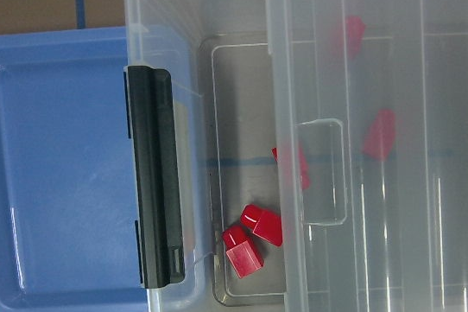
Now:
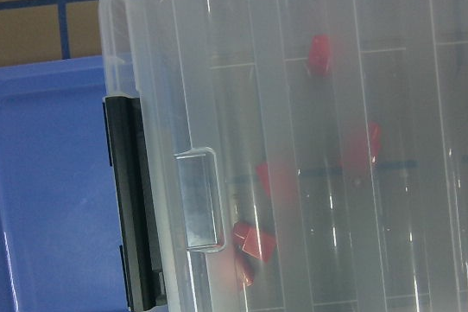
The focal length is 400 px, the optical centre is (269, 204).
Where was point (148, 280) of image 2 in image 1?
[163, 257]
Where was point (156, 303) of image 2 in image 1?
[170, 281]
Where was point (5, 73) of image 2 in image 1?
[18, 41]
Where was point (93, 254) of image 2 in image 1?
[101, 231]
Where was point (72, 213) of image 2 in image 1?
[80, 188]
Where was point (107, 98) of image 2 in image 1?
[129, 67]
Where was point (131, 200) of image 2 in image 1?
[150, 174]
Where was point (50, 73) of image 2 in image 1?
[64, 43]
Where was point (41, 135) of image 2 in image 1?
[52, 106]
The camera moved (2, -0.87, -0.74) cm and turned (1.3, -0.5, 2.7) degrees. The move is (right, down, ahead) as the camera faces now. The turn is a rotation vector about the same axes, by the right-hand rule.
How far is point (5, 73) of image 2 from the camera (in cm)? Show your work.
Same point in image 1: (18, 41)
Lens distortion: small
Corrected for the turn = (18, 41) rotated by (-1.3, 0.5, -2.7) degrees = (18, 64)
Disparity in x = 18 - 5 = 13 px
Pixels from centre = 18 - 269 = -251 px
Depth = (focal length · move right - pixels from centre · move ahead) / disparity = (400 · 2 - (-251) · (-0.74)) / 13 = (800 - 185.74) / 13 = 614.26 / 13 = 47.3 cm
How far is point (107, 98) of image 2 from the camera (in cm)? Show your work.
Same point in image 1: (129, 67)
Lens distortion: small
Corrected for the turn = (129, 67) rotated by (-1.3, 0.5, -2.7) degrees = (128, 84)
Disparity in x = 128 - 107 = 21 px
Pixels from centre = 128 - 269 = -141 px
Depth = (focal length · move right - pixels from centre · move ahead) / disparity = (400 · 2 - (-141) · (-0.74)) / 21 = (800 - 104.34) / 21 = 695.66 / 21 = 33.1 cm
